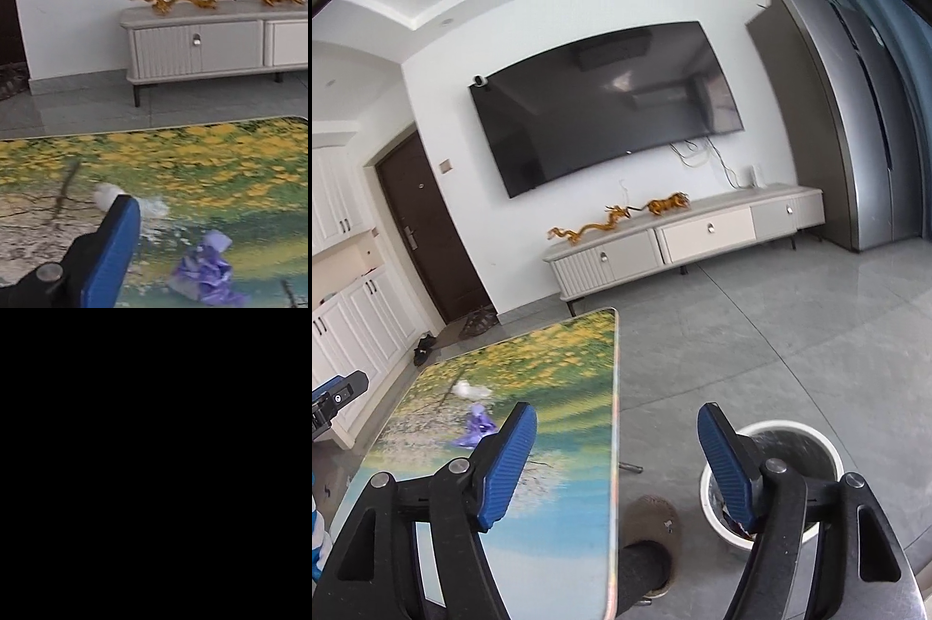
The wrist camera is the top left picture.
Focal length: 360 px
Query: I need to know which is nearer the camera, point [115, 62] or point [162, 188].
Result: point [162, 188]
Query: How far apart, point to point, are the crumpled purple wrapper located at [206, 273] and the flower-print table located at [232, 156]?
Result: approx. 0.24 m
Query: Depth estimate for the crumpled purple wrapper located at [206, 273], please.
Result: approx. 0.32 m
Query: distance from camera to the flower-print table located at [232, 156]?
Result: approx. 0.53 m
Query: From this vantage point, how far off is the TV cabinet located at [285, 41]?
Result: approx. 1.55 m
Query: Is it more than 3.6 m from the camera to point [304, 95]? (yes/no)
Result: no
